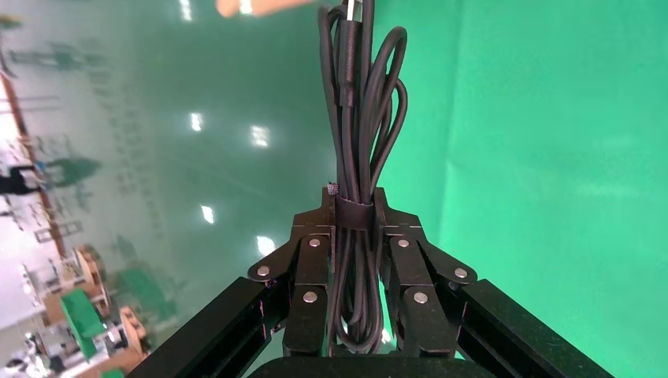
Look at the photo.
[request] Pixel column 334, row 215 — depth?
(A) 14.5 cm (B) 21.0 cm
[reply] A
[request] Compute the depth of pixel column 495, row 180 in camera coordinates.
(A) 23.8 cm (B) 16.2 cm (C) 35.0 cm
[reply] C
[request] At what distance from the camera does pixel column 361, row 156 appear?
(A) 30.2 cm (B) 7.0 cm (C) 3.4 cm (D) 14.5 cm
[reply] D
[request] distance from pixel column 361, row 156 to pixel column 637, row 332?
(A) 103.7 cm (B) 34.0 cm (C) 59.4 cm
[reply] B
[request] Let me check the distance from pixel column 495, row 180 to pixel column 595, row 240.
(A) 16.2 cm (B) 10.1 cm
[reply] B
